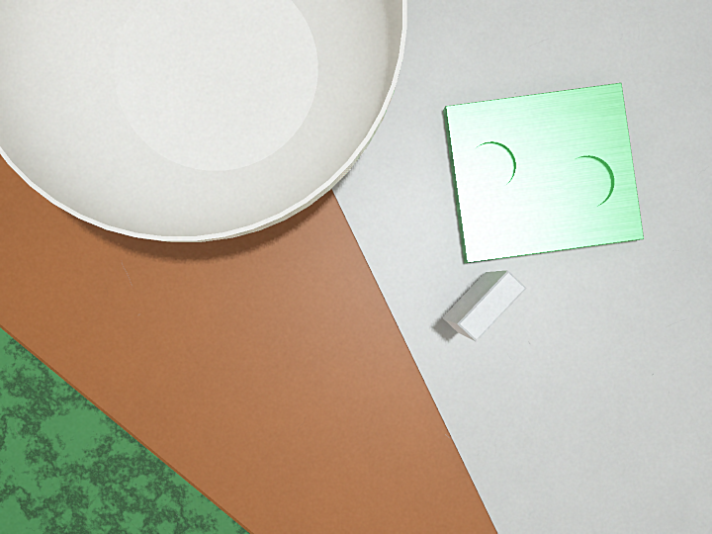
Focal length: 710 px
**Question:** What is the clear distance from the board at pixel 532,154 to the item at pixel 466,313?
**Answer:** Approximately 0.6 centimetres

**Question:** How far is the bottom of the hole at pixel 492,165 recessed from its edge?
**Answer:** Approximately 0.5 centimetres

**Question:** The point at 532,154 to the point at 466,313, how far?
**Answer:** Approximately 9.6 centimetres

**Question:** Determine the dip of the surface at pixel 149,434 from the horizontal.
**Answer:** Approximately 0 degrees

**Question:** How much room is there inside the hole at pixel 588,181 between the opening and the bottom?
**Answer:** Approximately 0.5 centimetres

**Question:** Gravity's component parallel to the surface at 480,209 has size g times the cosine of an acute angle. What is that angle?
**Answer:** Approximately 90 degrees

